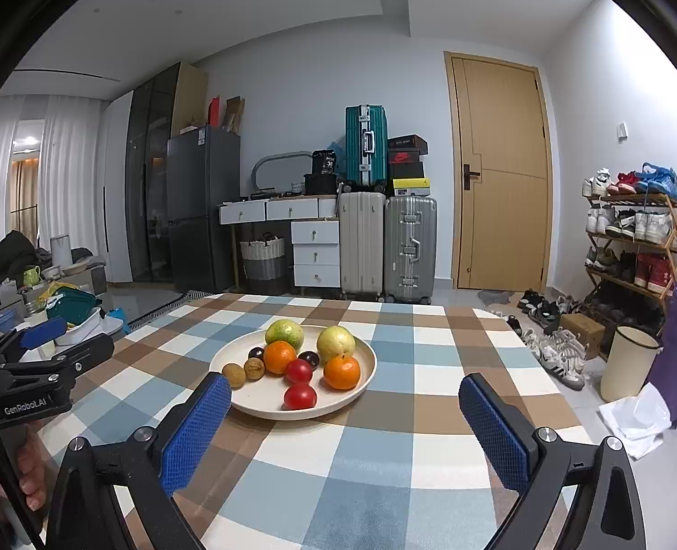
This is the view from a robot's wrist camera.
Question: Which is at a greater distance from the camera, the spot at (x=343, y=168) or the spot at (x=162, y=241)?
Answer: spot at (x=162, y=241)

Question: Is it the spot at (x=235, y=212) or the spot at (x=152, y=219) that's closer to the camera?
Answer: spot at (x=235, y=212)

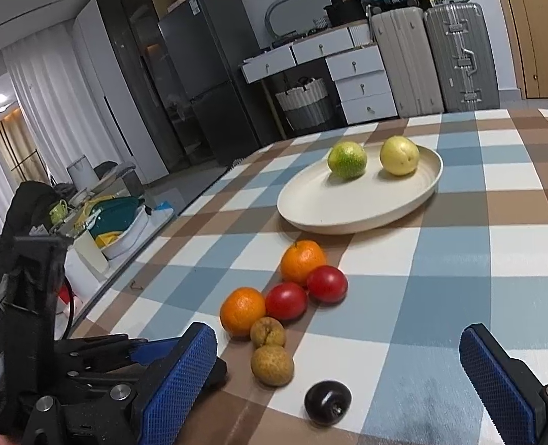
Question: Which is at a greater distance from the camera, the spot at (x=442, y=33) or the spot at (x=226, y=22)?
Answer: spot at (x=226, y=22)

Question: Is it the spot at (x=273, y=141) or the spot at (x=173, y=124) that's closer to the camera?
Answer: spot at (x=273, y=141)

